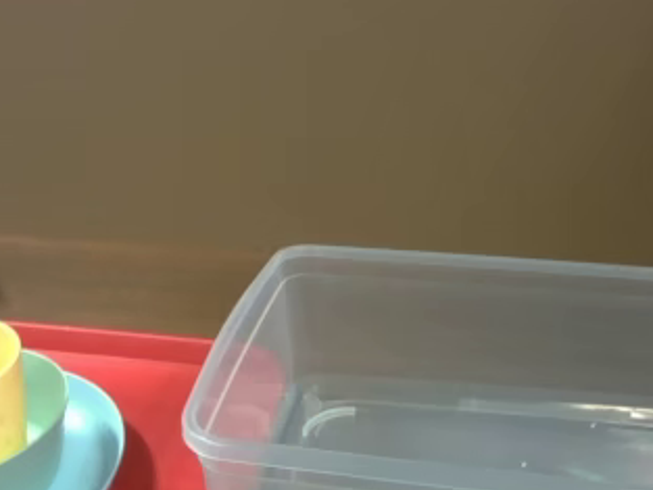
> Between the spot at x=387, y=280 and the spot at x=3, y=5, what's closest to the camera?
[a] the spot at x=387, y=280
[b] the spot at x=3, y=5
a
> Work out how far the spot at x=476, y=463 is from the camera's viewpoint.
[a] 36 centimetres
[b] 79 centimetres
a
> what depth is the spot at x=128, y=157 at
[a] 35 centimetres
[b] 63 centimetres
b
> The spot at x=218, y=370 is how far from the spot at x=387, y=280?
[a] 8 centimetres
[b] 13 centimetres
b
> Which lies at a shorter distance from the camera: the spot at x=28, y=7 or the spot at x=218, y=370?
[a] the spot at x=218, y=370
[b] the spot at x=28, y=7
a
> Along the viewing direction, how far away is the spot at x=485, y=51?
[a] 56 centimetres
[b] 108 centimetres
a
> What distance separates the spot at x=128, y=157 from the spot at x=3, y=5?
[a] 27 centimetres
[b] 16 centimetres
b
